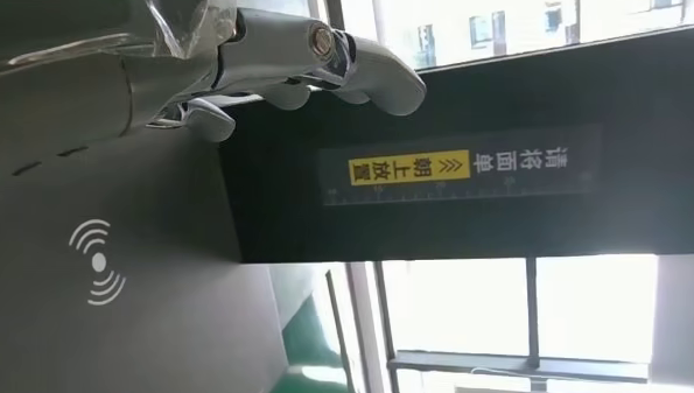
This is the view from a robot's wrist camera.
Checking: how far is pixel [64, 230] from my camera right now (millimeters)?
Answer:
Roughly 263 mm.
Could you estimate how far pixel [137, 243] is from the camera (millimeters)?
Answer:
Roughly 323 mm.
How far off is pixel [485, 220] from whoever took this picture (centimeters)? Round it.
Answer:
Roughly 38 cm.
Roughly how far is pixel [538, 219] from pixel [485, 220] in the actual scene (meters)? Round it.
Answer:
Roughly 0.03 m.
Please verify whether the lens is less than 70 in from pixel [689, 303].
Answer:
No.
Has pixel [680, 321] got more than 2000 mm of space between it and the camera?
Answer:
Yes.
